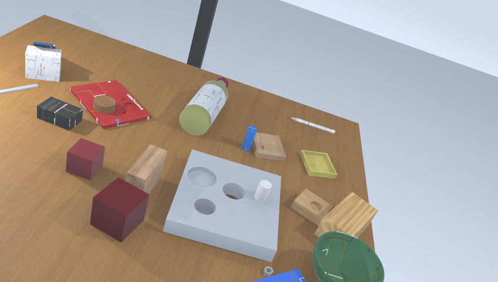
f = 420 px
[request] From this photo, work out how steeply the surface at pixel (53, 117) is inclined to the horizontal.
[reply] 90 deg.
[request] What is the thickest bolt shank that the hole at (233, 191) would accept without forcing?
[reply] 4.1 cm.
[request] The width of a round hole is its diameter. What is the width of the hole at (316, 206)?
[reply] 2.4 cm.
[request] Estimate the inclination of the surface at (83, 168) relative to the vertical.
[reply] 0 deg.
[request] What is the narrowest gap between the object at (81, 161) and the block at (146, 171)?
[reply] 6.5 cm.
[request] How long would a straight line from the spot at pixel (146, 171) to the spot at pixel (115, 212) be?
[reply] 8.9 cm.
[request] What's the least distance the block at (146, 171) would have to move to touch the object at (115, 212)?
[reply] 0.9 cm.
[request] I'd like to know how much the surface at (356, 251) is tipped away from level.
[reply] 67 deg.
